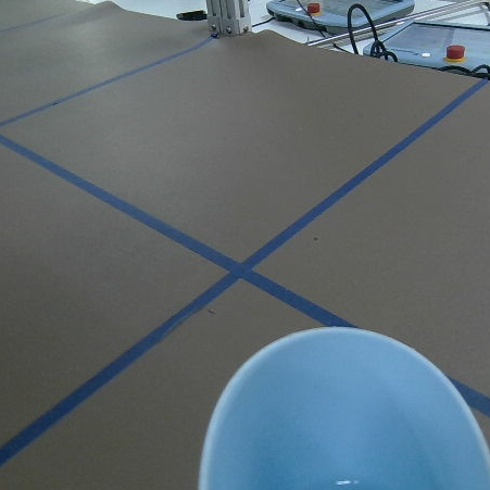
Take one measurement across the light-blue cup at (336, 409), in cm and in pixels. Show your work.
Physical size ≈ 8.2 cm
Edge pixels: (215, 409), (468, 409)
Size in the image = 468 - 215 = 253 px
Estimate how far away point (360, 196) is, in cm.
40.4
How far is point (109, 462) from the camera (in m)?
0.239
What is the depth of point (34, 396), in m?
0.272
